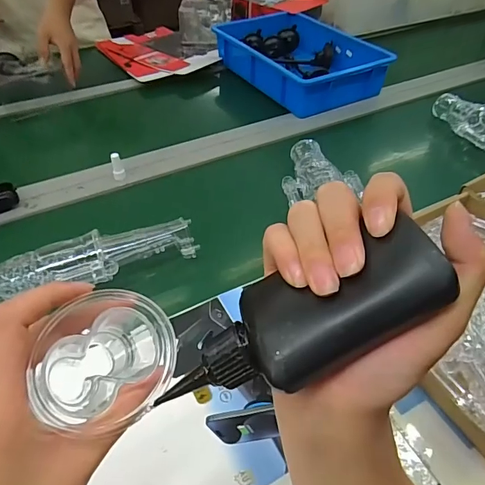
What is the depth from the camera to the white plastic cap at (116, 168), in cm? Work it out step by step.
Edges: (114, 152), (120, 180)
Real size across the view ~ 5.2 cm
Size in pixels = sqrt((120 - 114)**2 + (180 - 152)**2) = 29 px
Focal length ~ 410 px
Distance from the camera = focal length * real size / size in pixels = 410 * 5.2 / 29 = 73.5 cm
